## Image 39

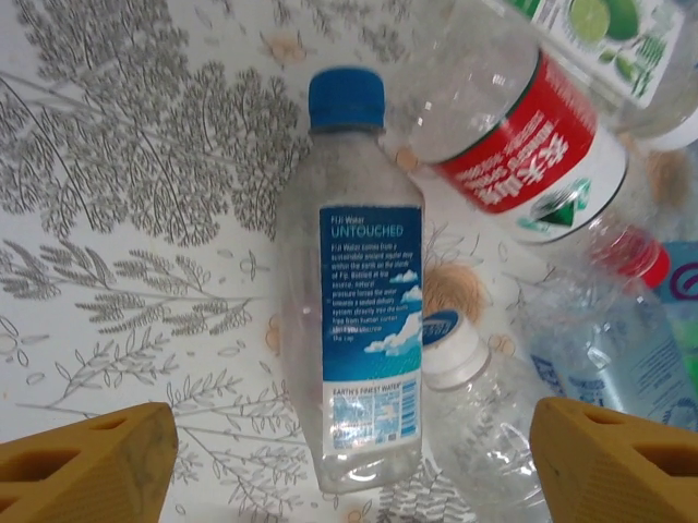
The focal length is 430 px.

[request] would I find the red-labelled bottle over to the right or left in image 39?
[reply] Right
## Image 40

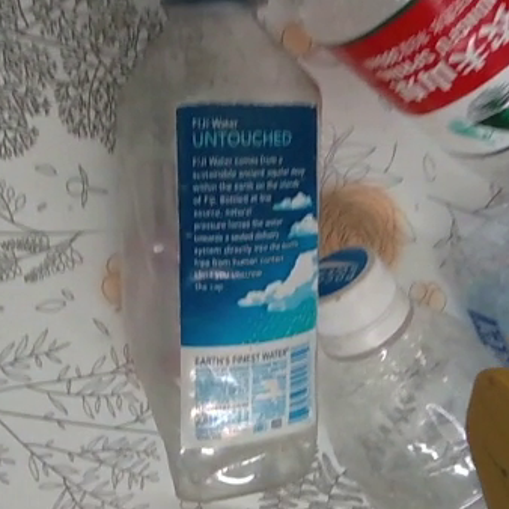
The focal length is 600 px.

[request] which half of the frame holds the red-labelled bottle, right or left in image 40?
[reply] Right
